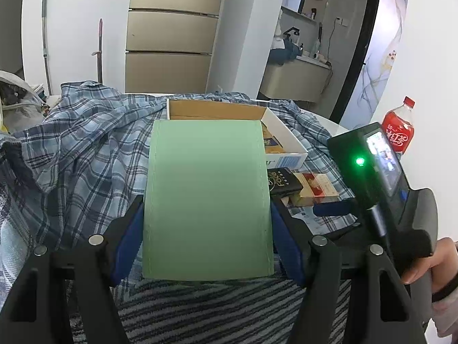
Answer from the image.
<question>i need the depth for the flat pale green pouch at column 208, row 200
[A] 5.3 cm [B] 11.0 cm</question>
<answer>[B]</answer>
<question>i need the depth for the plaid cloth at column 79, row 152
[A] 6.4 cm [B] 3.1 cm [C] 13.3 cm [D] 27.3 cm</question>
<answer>[D]</answer>
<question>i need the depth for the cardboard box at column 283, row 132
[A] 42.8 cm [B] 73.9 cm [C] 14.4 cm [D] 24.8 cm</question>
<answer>[A]</answer>
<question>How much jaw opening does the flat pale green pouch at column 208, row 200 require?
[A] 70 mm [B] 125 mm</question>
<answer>[A]</answer>
